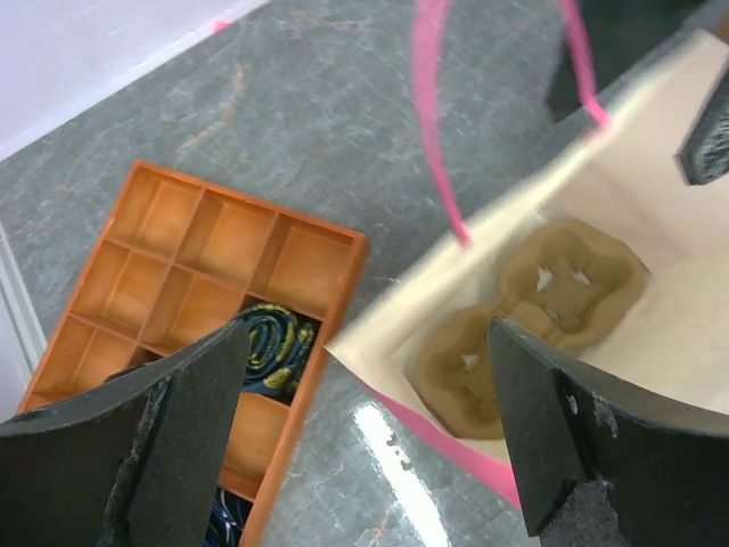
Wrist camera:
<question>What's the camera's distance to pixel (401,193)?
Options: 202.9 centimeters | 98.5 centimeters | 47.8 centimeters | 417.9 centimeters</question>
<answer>47.8 centimeters</answer>
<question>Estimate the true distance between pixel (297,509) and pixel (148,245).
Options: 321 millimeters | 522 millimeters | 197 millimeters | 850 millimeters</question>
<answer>321 millimeters</answer>
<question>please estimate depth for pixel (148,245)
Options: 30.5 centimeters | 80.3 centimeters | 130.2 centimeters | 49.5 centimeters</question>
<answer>49.5 centimeters</answer>
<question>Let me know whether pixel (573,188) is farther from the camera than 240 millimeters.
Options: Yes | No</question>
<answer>Yes</answer>
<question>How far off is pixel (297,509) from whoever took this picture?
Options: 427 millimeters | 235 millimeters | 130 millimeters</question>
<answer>427 millimeters</answer>
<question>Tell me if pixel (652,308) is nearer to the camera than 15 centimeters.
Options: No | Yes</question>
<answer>No</answer>
